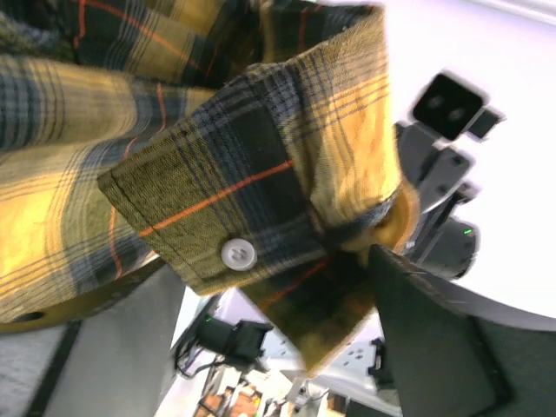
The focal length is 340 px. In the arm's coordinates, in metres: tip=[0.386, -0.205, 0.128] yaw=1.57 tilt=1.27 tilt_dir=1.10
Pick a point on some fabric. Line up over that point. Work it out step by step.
Fabric: pixel (224, 119)
Where the gripper would land: (71, 180)
Gap right in the picture ~ 0.027 m
Gap up in the picture ~ 0.055 m
Picture right, in the arm's axes = (cos(yaw), sin(yaw)) = (cos(1.57), sin(1.57)) = (0.001, 1.000)
Picture up, in the arm's axes = (-sin(yaw), cos(yaw)) = (-1.000, 0.001)
Move = gap right * picture right + gap up * picture up = 0.027 * (0.001, 1.000) + 0.055 * (-1.000, 0.001) = (-0.055, 0.027) m
Target = tip + move = (0.386, -0.205) + (-0.055, 0.027) = (0.331, -0.178) m
Length of the move = sqrt((-0.055)**2 + 0.027**2) = 0.061 m
Lined up before the move (within 0.02 m)? 0.061 >= 0.02, so no
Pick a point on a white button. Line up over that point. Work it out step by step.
White button: pixel (238, 252)
Where the gripper would land: (71, 180)
Gap right in the picture ~ -0.008 m (measured parallel to the ground, though from here the point appears right of the landing spot)
Gap up in the picture ~ 0.028 m (measured parallel to the ground, though from here the point appears below the landing spot)
Picture right, in the arm's axes = (cos(yaw), sin(yaw)) = (cos(1.57), sin(1.57)) = (0.001, 1.000)
Picture up, in the arm's axes = (-sin(yaw), cos(yaw)) = (-1.000, 0.001)
Move = gap right * picture right + gap up * picture up = -0.008 * (0.001, 1.000) + 0.028 * (-1.000, 0.001) = (-0.028, -0.008) m
Target = tip + move = (0.386, -0.205) + (-0.028, -0.008) = (0.358, -0.213) m
Length of the move = sqrt((-0.028)**2 + (-0.008)**2) = 0.029 m
Lined up before the move (within 0.02 m)? 0.029 >= 0.02, so no
